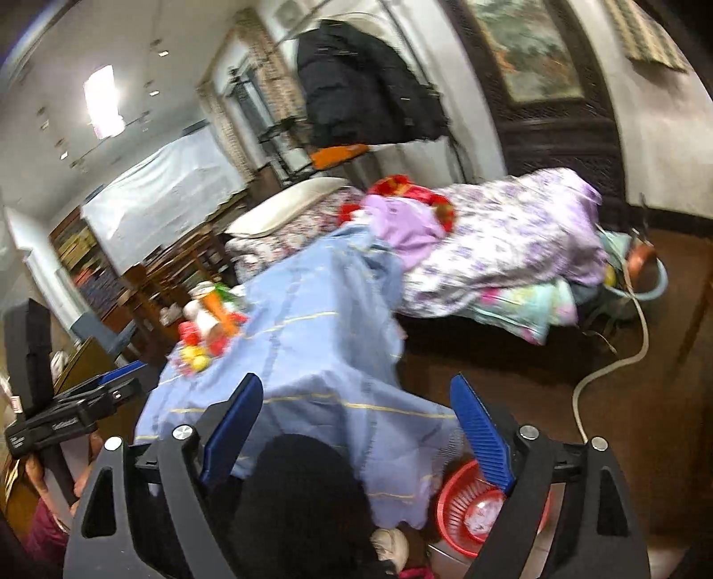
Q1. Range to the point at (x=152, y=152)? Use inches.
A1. 91.6in.

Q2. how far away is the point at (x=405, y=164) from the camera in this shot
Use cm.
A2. 152.2cm.

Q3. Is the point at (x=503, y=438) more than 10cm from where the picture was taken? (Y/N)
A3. N.

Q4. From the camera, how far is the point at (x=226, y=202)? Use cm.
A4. 306.7cm.

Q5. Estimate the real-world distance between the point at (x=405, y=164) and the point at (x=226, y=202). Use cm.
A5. 255.2cm.

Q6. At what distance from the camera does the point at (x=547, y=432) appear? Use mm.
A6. 520mm.

